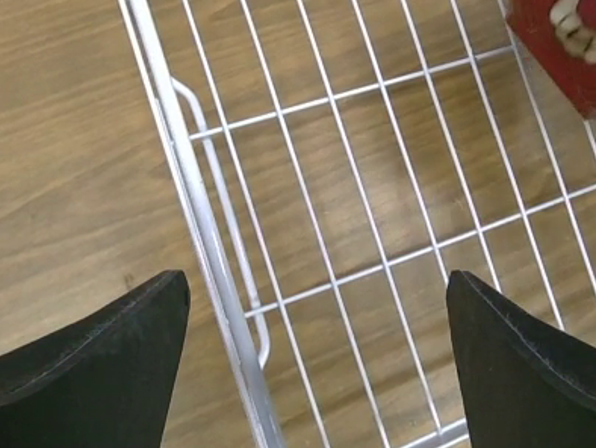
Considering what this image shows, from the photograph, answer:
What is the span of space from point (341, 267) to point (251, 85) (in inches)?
4.37

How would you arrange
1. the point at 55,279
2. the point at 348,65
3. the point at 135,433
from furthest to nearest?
the point at 348,65, the point at 55,279, the point at 135,433

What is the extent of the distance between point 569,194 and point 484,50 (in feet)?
0.335

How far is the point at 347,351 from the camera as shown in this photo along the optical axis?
0.322 meters

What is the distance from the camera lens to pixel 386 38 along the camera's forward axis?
0.341 metres

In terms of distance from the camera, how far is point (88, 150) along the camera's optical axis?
0.310 metres

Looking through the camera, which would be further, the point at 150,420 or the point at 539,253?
the point at 539,253

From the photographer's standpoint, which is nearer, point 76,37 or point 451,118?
point 76,37

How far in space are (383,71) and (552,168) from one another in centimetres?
12.0

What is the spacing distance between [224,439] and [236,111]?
0.566 ft

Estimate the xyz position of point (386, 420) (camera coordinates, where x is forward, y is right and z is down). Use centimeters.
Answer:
(32.3, 4.9, 10.7)

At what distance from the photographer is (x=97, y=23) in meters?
0.316

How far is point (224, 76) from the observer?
32.4 centimetres

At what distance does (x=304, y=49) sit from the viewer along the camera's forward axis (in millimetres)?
333

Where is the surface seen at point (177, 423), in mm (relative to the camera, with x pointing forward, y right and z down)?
(306, -60, 100)

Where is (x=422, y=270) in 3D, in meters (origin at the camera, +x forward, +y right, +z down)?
(0.333, 0.071, 0.026)

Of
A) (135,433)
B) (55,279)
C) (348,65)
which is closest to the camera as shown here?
(135,433)

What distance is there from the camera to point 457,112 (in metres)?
0.345

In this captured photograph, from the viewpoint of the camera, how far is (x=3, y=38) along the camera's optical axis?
30.8cm

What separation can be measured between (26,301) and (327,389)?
158mm

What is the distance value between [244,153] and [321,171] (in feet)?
0.142

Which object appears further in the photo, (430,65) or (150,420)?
(430,65)

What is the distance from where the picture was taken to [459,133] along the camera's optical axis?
1.128 feet
